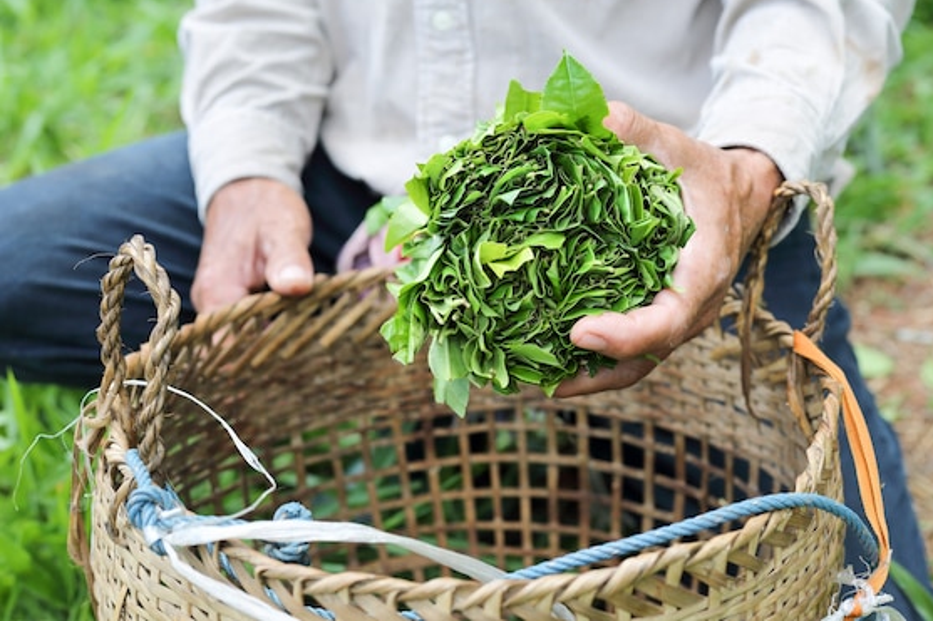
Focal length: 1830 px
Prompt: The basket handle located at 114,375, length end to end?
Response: 198 mm

